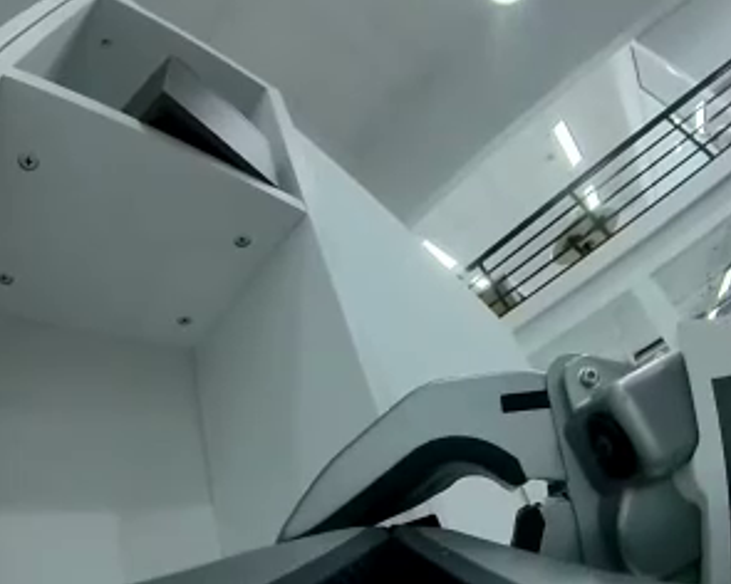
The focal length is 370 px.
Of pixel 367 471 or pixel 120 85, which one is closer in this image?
pixel 367 471

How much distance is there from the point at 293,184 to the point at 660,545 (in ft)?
1.303

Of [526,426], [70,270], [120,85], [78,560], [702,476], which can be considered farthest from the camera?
[120,85]

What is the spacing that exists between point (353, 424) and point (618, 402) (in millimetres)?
195

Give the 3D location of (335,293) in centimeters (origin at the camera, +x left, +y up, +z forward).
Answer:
(2.4, -0.1, 30.5)

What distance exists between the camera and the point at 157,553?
272mm

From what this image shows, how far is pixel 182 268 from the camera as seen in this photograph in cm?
35.3

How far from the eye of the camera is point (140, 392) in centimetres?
36.7

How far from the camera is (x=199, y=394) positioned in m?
0.420

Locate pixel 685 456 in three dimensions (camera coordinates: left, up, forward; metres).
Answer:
(-0.091, -0.044, 0.078)

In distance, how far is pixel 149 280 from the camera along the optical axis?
1.140ft

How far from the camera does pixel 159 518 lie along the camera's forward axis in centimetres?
29.6

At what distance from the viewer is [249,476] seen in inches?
12.62

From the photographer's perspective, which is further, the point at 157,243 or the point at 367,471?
the point at 157,243

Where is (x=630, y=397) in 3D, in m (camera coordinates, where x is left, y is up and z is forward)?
(-0.077, -0.029, 0.091)

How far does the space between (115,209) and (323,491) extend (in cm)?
28.5

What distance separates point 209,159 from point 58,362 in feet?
0.837

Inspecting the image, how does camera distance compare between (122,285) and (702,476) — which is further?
(122,285)

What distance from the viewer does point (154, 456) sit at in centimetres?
33.5

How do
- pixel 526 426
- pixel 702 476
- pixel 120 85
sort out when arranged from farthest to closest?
pixel 120 85 > pixel 526 426 > pixel 702 476

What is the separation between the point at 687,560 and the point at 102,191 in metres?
0.396

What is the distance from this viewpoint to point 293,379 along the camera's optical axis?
31.2 centimetres

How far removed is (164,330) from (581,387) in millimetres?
421
